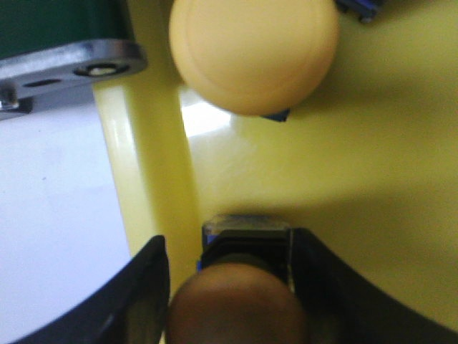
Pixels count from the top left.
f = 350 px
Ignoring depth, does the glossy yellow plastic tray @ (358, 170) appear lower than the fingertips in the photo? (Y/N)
N
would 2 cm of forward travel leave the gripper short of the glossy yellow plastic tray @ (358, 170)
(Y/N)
Y
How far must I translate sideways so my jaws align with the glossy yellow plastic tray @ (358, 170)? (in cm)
5.5 cm to the right
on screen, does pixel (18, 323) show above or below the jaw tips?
below
